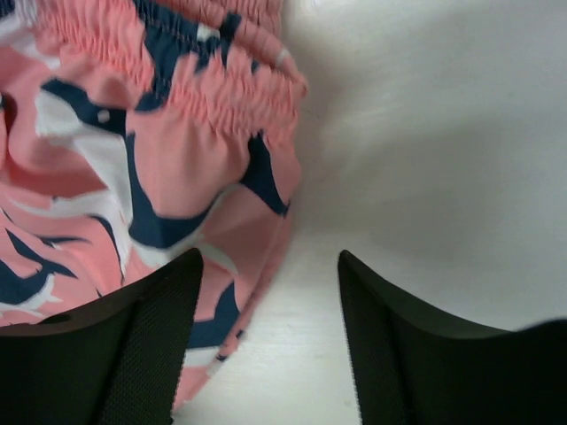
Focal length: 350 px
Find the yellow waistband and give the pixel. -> Not in the image.
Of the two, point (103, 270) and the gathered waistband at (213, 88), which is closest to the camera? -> The gathered waistband at (213, 88).
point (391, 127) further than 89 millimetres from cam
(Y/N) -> Y.
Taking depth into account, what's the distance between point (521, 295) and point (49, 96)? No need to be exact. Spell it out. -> Two hundred thirty millimetres.
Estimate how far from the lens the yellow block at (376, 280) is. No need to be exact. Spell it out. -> No yellow block in this image.
